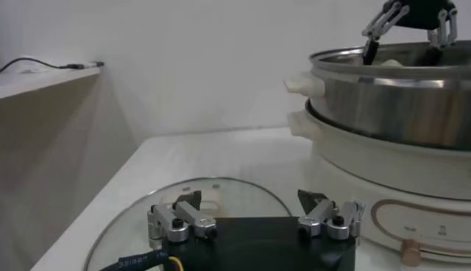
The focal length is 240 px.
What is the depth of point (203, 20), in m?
0.601
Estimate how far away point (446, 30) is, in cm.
34.7
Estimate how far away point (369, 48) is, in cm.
37.7
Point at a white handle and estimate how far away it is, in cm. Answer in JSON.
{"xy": [303, 84], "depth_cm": 30.6}
